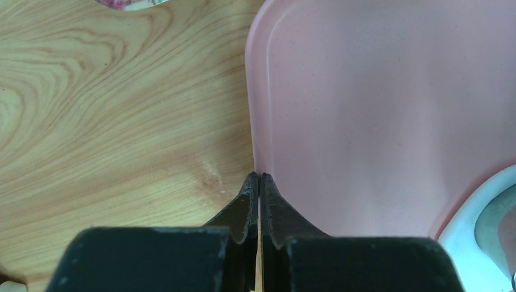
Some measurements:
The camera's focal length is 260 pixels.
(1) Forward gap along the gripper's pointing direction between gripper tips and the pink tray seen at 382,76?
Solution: Looks like 2.9cm.
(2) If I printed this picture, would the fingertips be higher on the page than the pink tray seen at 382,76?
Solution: No.
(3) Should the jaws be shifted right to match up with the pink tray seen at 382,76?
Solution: yes
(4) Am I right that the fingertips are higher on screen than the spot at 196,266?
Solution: Yes.
